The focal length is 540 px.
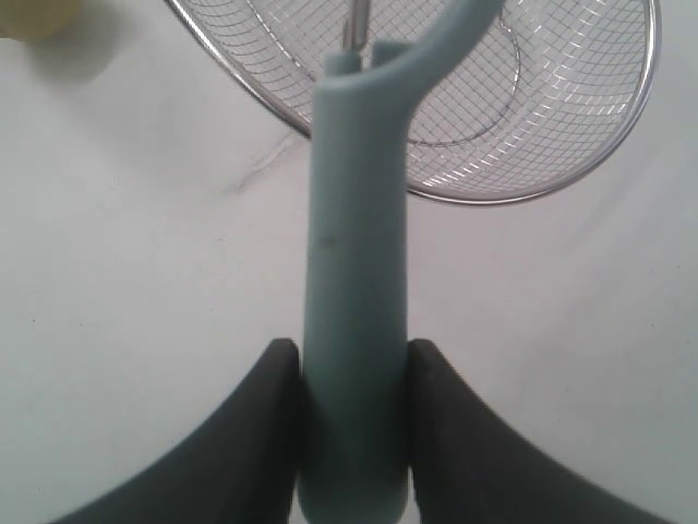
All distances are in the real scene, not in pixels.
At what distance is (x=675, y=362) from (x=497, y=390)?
0.11 metres

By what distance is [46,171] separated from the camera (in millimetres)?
287

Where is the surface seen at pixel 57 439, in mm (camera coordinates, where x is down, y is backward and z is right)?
(101, -272, -146)

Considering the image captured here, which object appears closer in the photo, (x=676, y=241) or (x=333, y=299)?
(x=333, y=299)

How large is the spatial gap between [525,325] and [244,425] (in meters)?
0.25

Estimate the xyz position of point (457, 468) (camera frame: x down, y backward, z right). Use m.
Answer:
(0.030, -0.071, 0.014)

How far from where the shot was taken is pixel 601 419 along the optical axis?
0.30m

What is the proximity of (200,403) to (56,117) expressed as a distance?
6.72 inches

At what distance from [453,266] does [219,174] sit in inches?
5.56

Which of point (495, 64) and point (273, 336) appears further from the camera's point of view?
point (495, 64)

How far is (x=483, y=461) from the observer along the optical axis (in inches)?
2.83

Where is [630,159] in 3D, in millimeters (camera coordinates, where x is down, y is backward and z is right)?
(-47, -328, 171)

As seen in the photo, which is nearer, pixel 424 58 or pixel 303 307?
pixel 424 58

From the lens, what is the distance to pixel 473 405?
0.09 meters

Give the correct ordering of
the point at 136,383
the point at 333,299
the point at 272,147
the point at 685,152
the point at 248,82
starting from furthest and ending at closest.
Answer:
1. the point at 685,152
2. the point at 272,147
3. the point at 136,383
4. the point at 248,82
5. the point at 333,299

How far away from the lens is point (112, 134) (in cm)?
29.4

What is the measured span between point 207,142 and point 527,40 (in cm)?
19.7

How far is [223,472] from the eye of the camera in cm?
7.0

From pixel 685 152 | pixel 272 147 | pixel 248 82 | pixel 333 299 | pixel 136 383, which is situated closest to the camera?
pixel 333 299

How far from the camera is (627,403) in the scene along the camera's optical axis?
30.7 cm

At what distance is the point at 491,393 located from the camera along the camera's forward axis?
30.0 cm

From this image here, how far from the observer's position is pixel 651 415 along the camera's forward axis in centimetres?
30.8

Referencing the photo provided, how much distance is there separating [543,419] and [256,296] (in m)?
0.17
